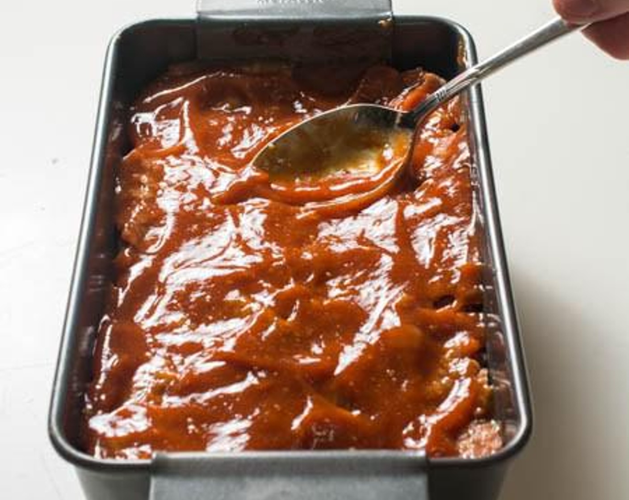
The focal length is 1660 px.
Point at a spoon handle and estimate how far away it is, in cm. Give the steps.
Position in the image: (491, 67)
Opposite edges: (403, 118), (584, 26)
Span in pixels = sqrt((584 - 403)^2 + (118 - 26)^2) = 203 px
True span ≈ 6.5 cm
Distance from the camera = focal length * true span / span in pixels = 1660 * 6.5 / 203 = 53.2 cm
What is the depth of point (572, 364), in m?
0.537
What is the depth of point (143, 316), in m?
0.507
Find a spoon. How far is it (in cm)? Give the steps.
Position in the image: (368, 138)
Opposite edges: (270, 191), (582, 27)
Span in pixels = sqrt((582 - 270)^2 + (191 - 27)^2) = 352 px
True span ≈ 11.8 cm
Distance from the camera = focal length * true span / span in pixels = 1660 * 11.8 / 352 = 55.6 cm
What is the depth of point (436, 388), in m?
0.490
